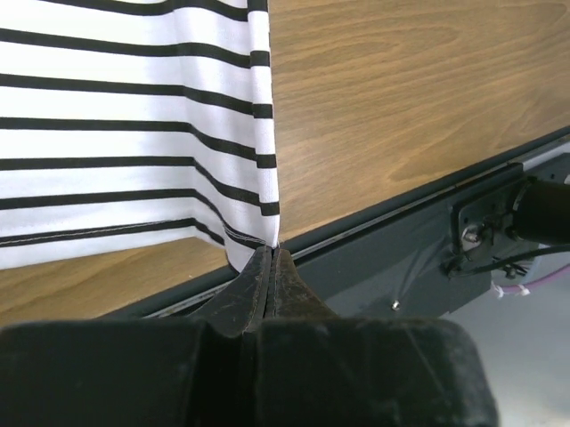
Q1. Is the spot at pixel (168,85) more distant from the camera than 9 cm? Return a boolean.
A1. True

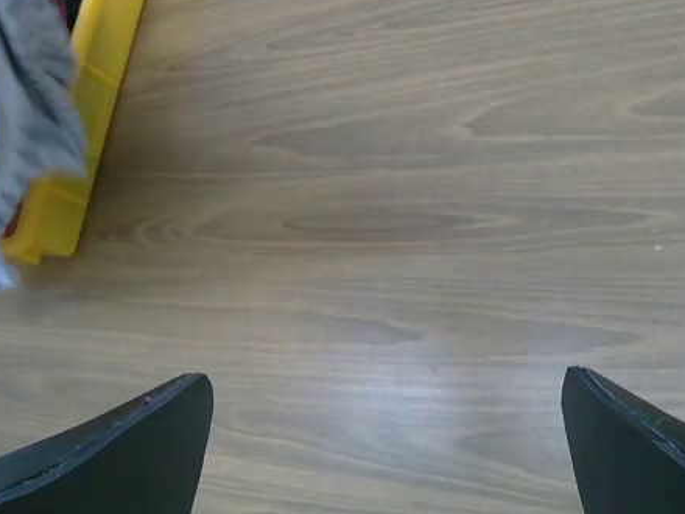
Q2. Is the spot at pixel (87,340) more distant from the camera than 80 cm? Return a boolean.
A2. False

